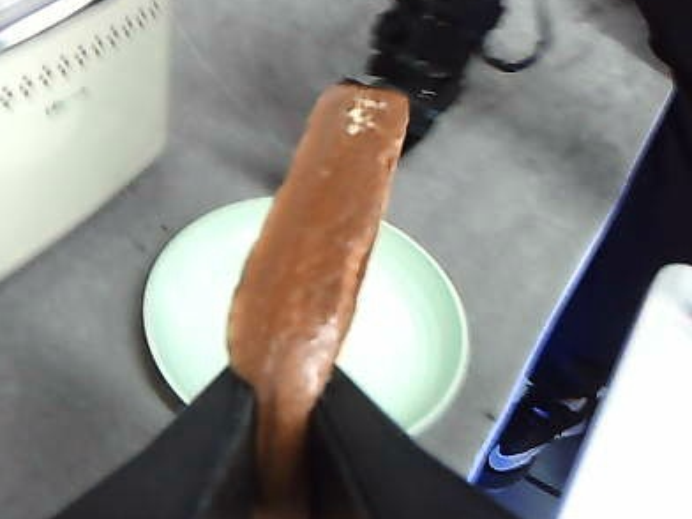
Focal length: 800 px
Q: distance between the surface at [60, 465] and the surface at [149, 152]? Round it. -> approximately 9in
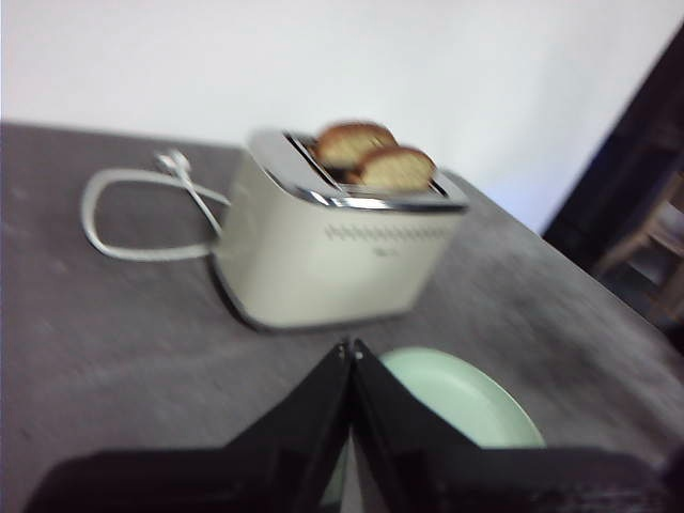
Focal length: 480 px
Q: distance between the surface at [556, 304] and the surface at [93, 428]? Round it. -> approximately 29in
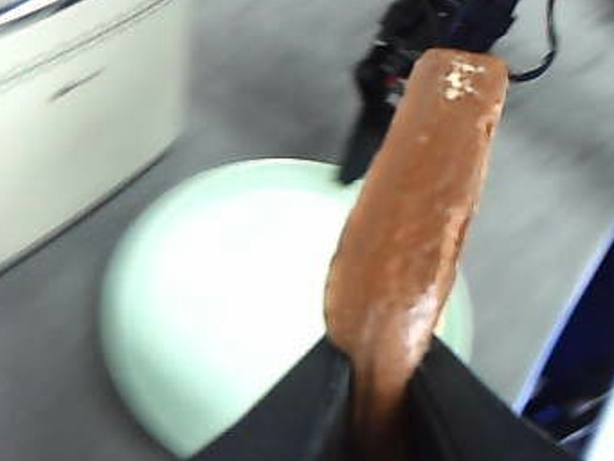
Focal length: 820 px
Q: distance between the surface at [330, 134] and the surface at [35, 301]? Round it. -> approximately 10in
